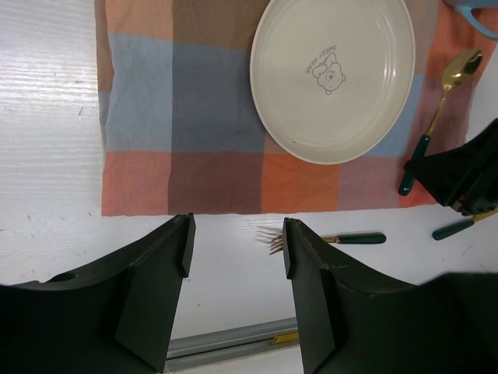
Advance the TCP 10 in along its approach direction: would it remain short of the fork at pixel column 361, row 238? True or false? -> False.
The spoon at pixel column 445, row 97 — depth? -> Approx. 15.7 in.
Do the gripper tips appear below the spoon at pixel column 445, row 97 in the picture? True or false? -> True.
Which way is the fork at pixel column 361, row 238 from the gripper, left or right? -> Right.
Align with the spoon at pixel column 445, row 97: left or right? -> Right.
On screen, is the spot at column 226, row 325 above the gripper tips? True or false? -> False.
